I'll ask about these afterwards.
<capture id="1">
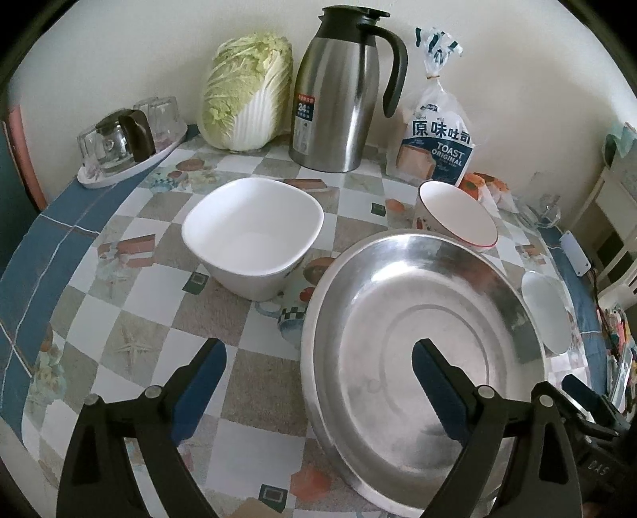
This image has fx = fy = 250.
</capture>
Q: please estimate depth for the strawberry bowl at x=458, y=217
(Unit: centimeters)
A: about 28.8 cm
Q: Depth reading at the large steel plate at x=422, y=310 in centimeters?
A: about 19.8 cm
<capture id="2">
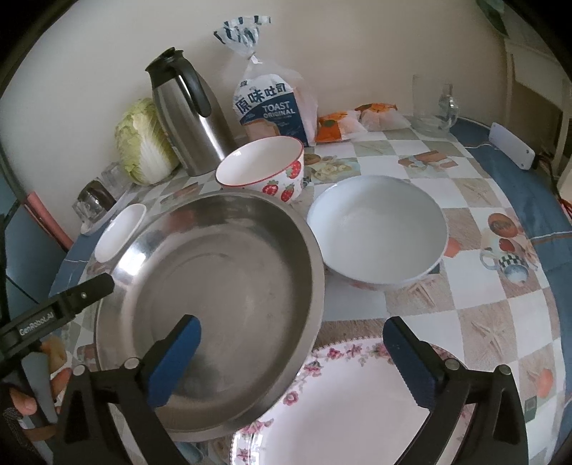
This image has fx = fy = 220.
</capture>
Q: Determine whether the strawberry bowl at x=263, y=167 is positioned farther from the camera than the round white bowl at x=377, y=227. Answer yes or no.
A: yes
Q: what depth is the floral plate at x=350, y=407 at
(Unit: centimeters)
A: about 12.7 cm
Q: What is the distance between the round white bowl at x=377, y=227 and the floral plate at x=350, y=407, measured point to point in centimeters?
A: about 15.6 cm
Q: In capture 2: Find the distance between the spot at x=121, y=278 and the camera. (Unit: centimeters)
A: about 19.5 cm
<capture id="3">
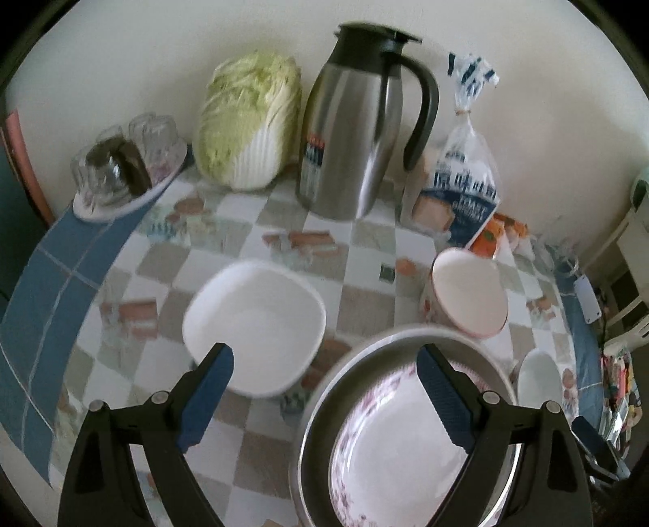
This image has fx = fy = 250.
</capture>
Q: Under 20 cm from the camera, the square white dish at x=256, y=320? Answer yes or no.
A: no
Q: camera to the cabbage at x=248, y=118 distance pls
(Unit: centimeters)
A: about 23.9 cm
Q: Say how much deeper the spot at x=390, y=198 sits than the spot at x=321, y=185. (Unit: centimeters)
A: about 9.2 cm
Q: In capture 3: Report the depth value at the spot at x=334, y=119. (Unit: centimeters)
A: about 24.5 cm
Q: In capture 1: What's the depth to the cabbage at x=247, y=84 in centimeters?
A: about 25.3 cm
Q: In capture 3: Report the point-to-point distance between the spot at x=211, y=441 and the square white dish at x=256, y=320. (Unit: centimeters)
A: about 13.3 cm
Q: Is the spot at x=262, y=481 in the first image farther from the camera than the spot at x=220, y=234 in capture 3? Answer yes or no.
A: no
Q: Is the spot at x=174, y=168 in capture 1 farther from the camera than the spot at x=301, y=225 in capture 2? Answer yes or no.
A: yes
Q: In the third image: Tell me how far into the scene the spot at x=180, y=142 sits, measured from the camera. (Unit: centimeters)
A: about 39.0 cm
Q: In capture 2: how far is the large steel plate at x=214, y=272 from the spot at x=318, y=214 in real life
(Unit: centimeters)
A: about 11.0 cm
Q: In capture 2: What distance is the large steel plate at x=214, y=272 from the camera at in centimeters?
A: about 20.0 cm
